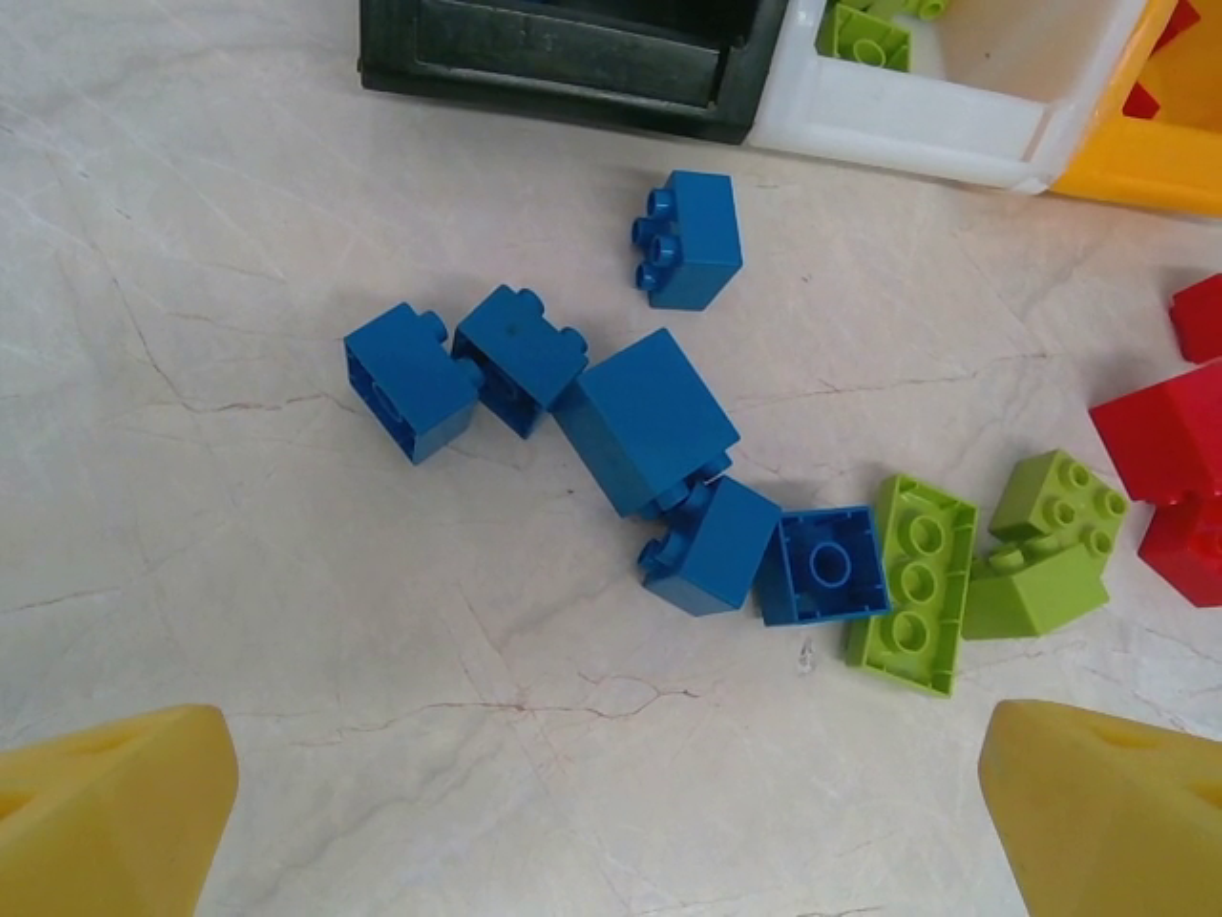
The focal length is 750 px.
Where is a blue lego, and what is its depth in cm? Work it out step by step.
Position in the image: (638, 415)
Edge pixels: (603, 363), (689, 489)
Size in the image = √((689 - 603)² + (489 - 363)²) = 153 px
Actual size ≈ 4.1 cm
Depth = focal length · actual size / size in the image = 750 · 4.1 / 153 = 20.1 cm
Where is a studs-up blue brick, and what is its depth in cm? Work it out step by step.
Position in the image: (684, 234)
Edge pixels: (687, 172), (687, 308)
Size in the image = 308 - 172 = 136 px
Actual size ≈ 4.1 cm
Depth = focal length · actual size / size in the image = 750 · 4.1 / 136 = 22.6 cm
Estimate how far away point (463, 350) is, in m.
0.199
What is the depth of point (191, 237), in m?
0.213
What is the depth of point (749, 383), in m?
0.250
